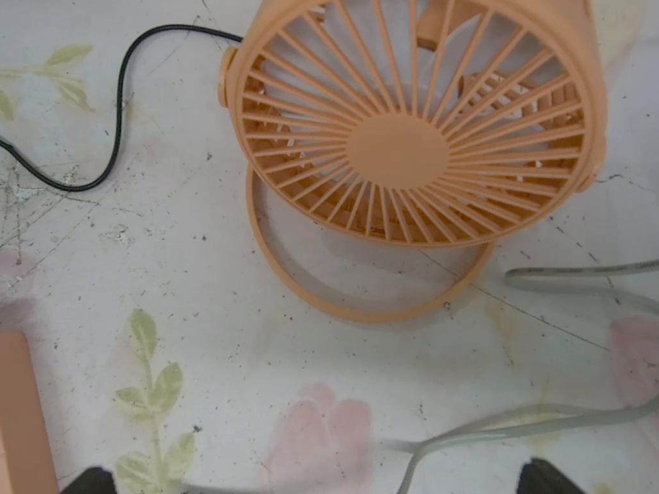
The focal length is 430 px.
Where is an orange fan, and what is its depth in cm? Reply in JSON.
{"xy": [414, 83], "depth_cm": 13.2}
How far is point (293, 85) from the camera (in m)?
0.146
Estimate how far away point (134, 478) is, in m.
0.218
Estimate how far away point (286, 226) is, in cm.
24.1
